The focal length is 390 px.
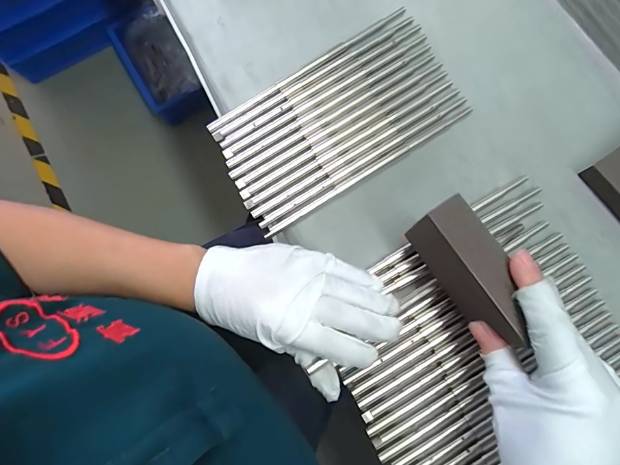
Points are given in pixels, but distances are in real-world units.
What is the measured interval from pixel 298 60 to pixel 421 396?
305 mm

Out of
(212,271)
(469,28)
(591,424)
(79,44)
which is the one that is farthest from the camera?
(79,44)

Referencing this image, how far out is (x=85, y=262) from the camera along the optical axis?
0.973 ft

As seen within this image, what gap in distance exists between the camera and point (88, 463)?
0.161m

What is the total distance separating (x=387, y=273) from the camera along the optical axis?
1.057ft

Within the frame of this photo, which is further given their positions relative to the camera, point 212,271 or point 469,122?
point 469,122

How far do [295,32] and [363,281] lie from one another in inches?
9.43

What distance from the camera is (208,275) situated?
289 millimetres

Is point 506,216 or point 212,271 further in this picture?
point 506,216

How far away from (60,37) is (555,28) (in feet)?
4.065

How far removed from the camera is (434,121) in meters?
0.348

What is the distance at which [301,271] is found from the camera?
27.4 centimetres

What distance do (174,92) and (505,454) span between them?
1.069 meters

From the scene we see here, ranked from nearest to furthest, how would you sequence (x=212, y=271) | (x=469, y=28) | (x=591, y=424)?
(x=591, y=424)
(x=212, y=271)
(x=469, y=28)

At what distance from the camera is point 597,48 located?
1.200ft

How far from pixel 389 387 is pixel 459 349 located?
62 millimetres

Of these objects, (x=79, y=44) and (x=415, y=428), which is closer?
(x=415, y=428)

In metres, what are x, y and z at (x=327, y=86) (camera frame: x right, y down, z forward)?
(0.016, -0.131, 0.353)

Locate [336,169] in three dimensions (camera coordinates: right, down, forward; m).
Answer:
(0.023, -0.055, 0.340)

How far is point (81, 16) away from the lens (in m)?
1.073

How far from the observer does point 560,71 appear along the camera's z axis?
0.363 metres

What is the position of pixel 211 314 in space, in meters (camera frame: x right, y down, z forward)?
(-0.072, 0.060, 0.288)

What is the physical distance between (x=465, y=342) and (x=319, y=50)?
0.282 m
